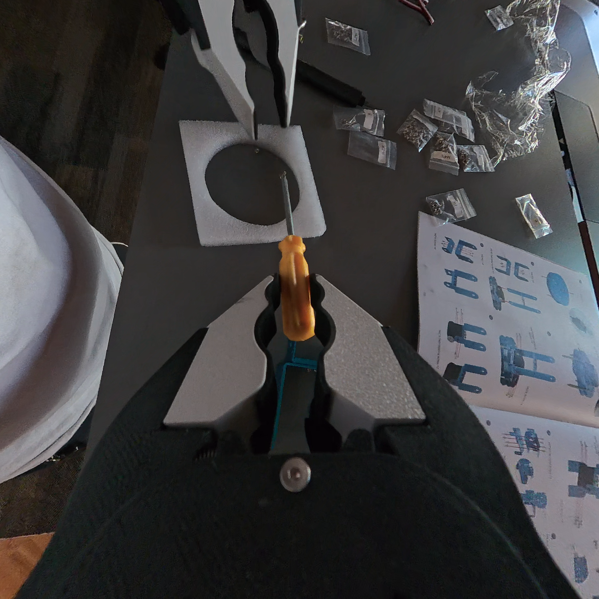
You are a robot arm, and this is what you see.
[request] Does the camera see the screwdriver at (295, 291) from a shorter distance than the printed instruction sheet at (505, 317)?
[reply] Yep.
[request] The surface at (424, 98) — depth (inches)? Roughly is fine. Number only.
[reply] 13
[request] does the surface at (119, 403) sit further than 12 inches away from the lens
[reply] Nope.
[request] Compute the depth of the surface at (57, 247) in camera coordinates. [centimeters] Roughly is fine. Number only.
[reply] 21
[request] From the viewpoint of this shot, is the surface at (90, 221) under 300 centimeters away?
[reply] Yep.
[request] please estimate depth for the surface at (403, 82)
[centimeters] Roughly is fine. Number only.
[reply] 34
